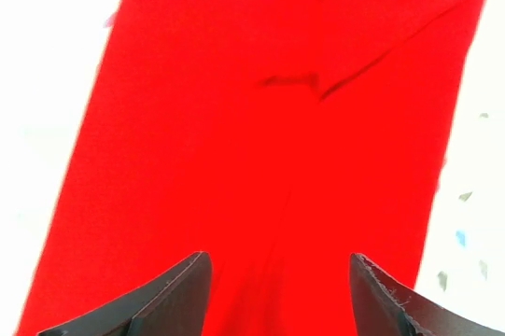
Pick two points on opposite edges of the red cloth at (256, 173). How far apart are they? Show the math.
Actual span ~ 23.6 cm
Edge pixels: (84, 120), (426, 225)
Span in pixels = sqrt((426 - 84)**2 + (225 - 120)**2) = 358 px
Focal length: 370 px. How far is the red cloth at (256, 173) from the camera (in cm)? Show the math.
Depth = focal length * actual span / span in pixels = 370 * 23.6 / 358 = 24.4 cm
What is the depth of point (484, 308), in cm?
25.2
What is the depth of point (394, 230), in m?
0.244
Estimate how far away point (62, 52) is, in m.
0.246
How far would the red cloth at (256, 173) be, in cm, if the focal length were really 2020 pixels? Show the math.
Depth = focal length * actual span / span in pixels = 2020 * 23.6 / 358 = 133.2 cm
